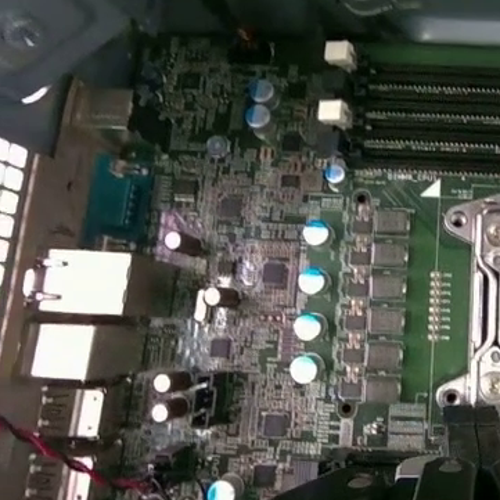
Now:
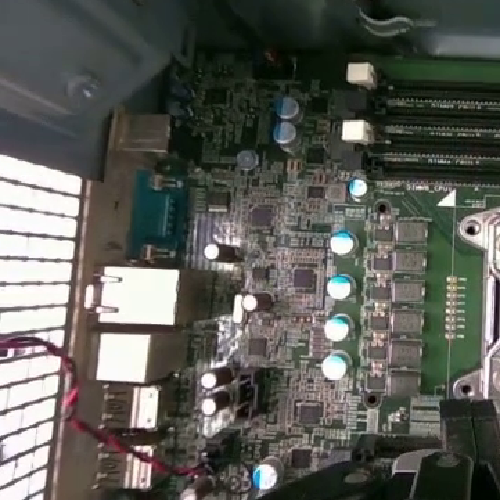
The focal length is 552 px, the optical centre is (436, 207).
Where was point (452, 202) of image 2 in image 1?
[436, 193]
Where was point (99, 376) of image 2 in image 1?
[34, 371]
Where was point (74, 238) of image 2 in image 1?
[13, 215]
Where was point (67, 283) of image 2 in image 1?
[2, 264]
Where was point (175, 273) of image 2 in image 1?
[127, 257]
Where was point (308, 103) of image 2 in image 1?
[285, 88]
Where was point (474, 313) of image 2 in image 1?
[460, 312]
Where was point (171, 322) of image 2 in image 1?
[119, 311]
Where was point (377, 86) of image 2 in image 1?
[357, 67]
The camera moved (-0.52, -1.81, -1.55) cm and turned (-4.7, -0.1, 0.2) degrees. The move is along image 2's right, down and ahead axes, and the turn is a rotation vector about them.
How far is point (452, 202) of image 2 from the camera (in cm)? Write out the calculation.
Match in image 1: (436, 193)
Lens distortion: small
With the camera's turn undone = (436, 193) rotated by (4.7, 0.1, -0.2) degrees = (437, 147)
Shift in y = 147 - 202 = -55 px
Pixels from centre = 147 - 207 = -60 px
Depth = (focal length * move down - pixels from centre * move ahead) / shift = (552 * (-1.81) - (-60) * (-1.55)) / (-55) = (-999.12 - 93) / (-55) = -1092.12 / (-55) = 19.9 cm
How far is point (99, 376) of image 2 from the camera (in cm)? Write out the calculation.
Match in image 1: (34, 371)
Lens distortion: too large to triangulate
Estimated depth ≈ 16.1 cm
